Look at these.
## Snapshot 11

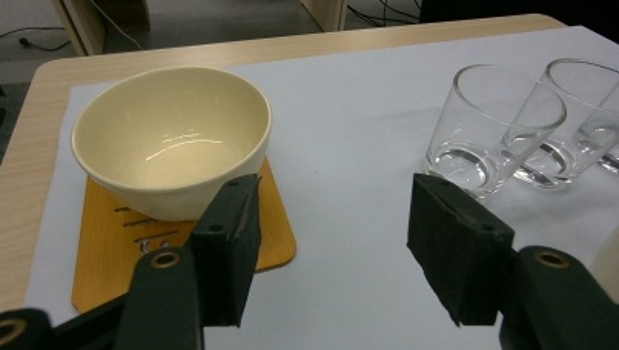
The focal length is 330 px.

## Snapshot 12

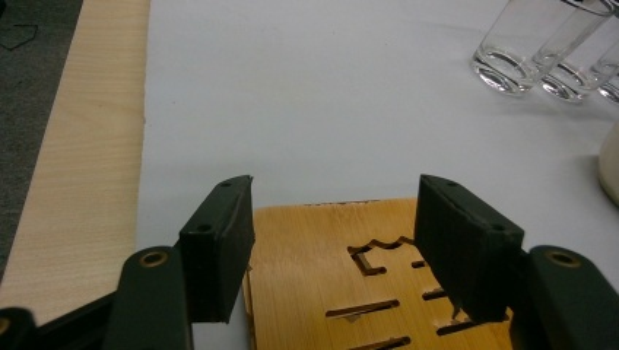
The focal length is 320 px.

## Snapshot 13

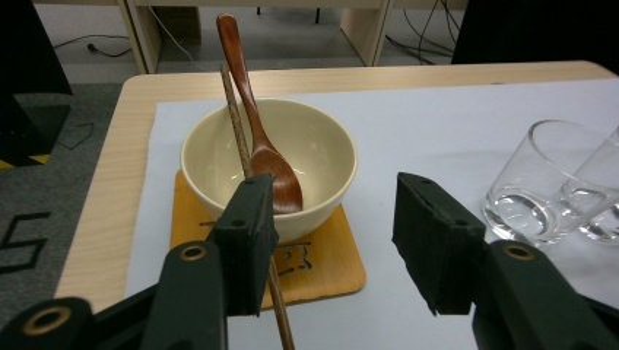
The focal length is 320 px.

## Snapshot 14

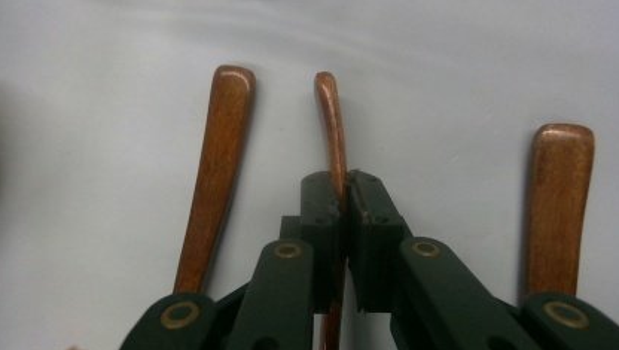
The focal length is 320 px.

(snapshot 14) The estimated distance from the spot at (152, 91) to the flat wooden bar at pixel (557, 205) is 0.148 metres.
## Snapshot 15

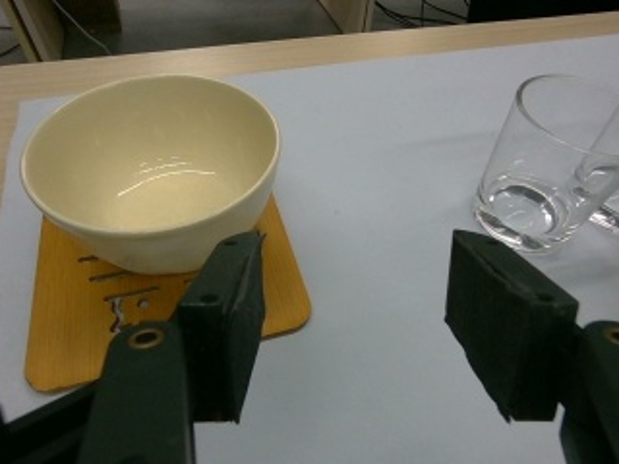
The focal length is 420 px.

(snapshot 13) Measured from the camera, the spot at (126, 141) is 0.339 metres away.
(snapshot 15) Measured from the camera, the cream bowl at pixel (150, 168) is 0.262 metres away.
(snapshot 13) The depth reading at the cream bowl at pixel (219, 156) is 0.255 metres.
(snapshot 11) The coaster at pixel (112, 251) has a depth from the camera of 0.219 metres.
